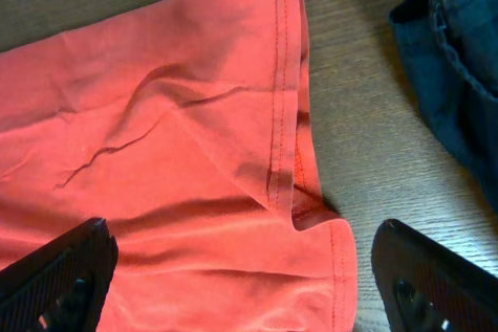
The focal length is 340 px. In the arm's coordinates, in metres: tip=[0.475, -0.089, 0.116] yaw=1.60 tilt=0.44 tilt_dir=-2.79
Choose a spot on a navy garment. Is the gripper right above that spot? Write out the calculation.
Navy garment: pixel (486, 24)
Spot straight below the gripper: (271, 199)
Gap right in the image ≈ 0.079 m
Gap up in the image ≈ 0.077 m
Image right, in the arm's axes = (cos(yaw), sin(yaw)) = (cos(1.60), sin(1.60)) = (-0.029, 1.000)
Image up, in the arm's axes = (-sin(yaw), cos(yaw)) = (-1.000, -0.029)
Move = gap right × image right + gap up × image up = 0.079 × (-0.029, 1.000) + 0.077 × (-1.000, -0.029) = (-0.079, 0.077) m
New position = tip + move = (0.475, -0.089) + (-0.079, 0.077) = (0.396, -0.012) m
Length of the move = √((-0.079)² + 0.077²) = 0.110 m
Lined up (within 0.02 m)? 0.110 ≥ 0.02, so no
